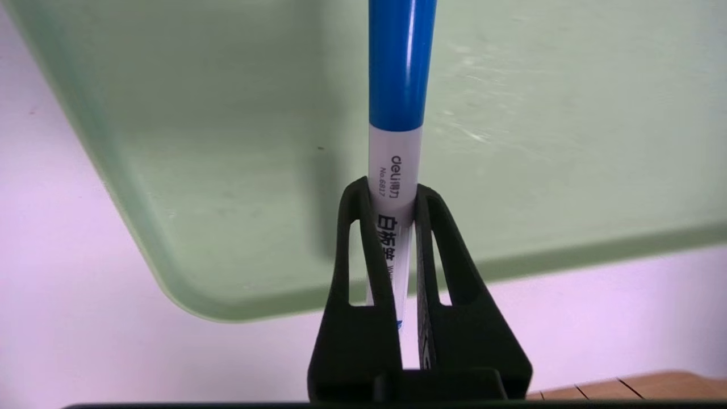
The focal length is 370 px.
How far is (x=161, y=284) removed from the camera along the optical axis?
7.62 inches

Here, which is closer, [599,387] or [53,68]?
[53,68]

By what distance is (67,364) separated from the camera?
218 mm

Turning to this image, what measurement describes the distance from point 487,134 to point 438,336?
114 mm

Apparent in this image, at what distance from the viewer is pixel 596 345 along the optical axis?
0.860 feet

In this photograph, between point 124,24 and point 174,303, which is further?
point 174,303

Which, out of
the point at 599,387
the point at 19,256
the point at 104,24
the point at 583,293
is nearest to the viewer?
the point at 104,24

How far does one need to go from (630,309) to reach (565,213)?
0.111 meters

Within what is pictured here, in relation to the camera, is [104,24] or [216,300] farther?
[216,300]

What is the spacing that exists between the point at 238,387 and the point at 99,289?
10.9 cm

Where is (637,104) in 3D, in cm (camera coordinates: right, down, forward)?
(12.7, -4.7, 16.7)

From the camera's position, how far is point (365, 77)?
0.490ft

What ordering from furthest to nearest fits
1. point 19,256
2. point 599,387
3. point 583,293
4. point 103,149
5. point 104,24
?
1. point 599,387
2. point 583,293
3. point 19,256
4. point 103,149
5. point 104,24

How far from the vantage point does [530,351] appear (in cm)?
25.7

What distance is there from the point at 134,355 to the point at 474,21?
25.6cm

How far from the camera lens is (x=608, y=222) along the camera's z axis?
0.660ft

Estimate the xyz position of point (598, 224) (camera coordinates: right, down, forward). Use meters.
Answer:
(0.131, 0.009, 0.201)

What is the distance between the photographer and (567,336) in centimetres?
25.3

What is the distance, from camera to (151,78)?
142mm

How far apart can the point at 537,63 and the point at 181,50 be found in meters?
0.144

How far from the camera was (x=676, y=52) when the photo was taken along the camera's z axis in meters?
0.157

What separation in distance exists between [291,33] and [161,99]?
5.9 cm

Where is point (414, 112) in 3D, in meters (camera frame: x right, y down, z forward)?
(0.015, -0.028, 0.107)
